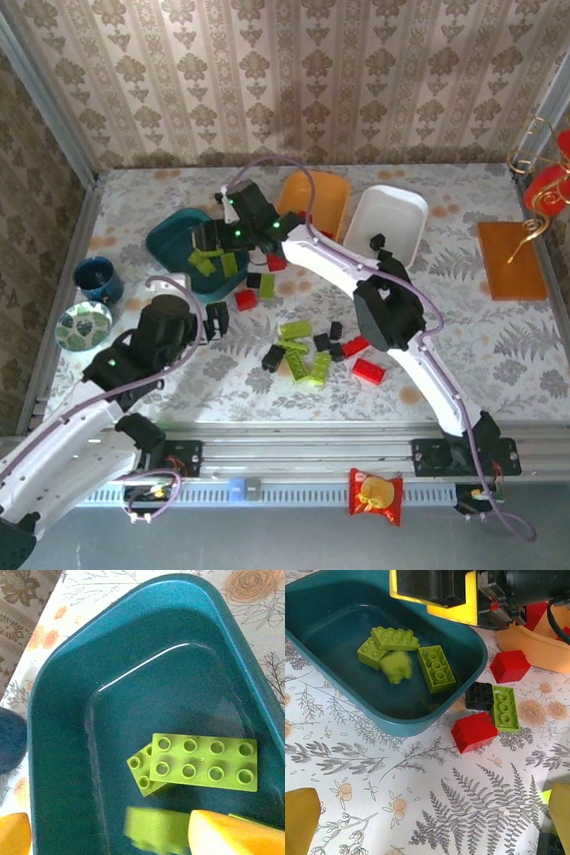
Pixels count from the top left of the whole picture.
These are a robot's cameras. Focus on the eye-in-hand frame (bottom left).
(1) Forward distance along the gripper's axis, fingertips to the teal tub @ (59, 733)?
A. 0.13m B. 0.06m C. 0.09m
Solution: A
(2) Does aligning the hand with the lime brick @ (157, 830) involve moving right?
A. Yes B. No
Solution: A
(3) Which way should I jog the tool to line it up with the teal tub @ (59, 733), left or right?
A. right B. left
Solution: B
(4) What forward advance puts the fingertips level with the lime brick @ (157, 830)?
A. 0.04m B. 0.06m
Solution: A
